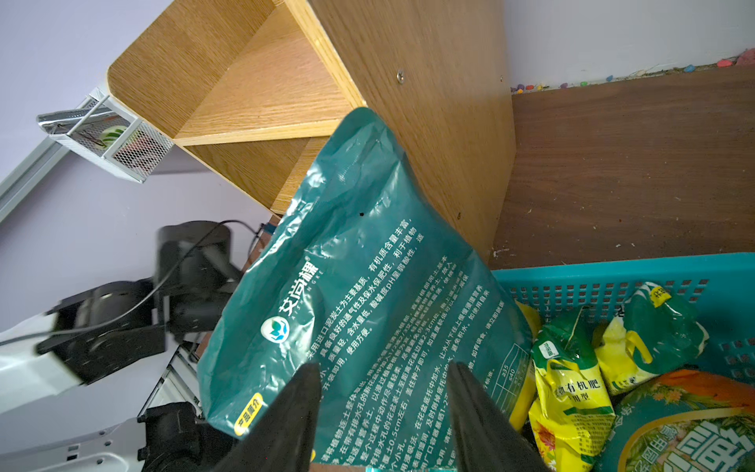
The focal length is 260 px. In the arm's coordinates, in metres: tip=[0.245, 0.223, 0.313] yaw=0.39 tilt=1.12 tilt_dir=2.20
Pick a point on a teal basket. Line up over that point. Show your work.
Teal basket: at (592, 278)
Going straight down, the gripper lands at: (491, 412)
Gap right in the image ≈ 0.126 m
Gap up in the image ≈ 0.098 m
Image right, in the arm's axes = (cos(yaw), sin(yaw)) = (cos(0.39), sin(0.39)) = (0.925, 0.380)
Image up, in the arm's axes = (-sin(yaw), cos(yaw)) = (-0.380, 0.925)
Move = gap right × image right + gap up × image up = 0.126 × (0.925, 0.380) + 0.098 × (-0.380, 0.925) = (0.079, 0.139) m
New position = tip + move = (0.245, 0.223) + (0.079, 0.139) = (0.324, 0.362) m
Distance to move = √(0.079² + 0.139²) = 0.160 m
Lined up before moving (within 0.02 m)? 0.160 ≥ 0.02, so no
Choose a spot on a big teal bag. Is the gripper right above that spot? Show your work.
Big teal bag: at (368, 286)
Going straight down, the gripper lands at: (491, 412)
Gap right in the image ≈ -0.030 m
Gap up in the image ≈ 0.056 m
Image right, in the arm's axes = (cos(yaw), sin(yaw)) = (cos(0.39), sin(0.39)) = (0.925, 0.380)
Image up, in the arm's axes = (-sin(yaw), cos(yaw)) = (-0.380, 0.925)
Move = gap right × image right + gap up × image up = -0.030 × (0.925, 0.380) + 0.056 × (-0.380, 0.925) = (-0.049, 0.040) m
New position = tip + move = (0.245, 0.223) + (-0.049, 0.040) = (0.196, 0.263) m
Distance to move = √((-0.049)² + 0.040²) = 0.063 m
Lined up (within 0.02 m)? 0.063 ≥ 0.02, so no
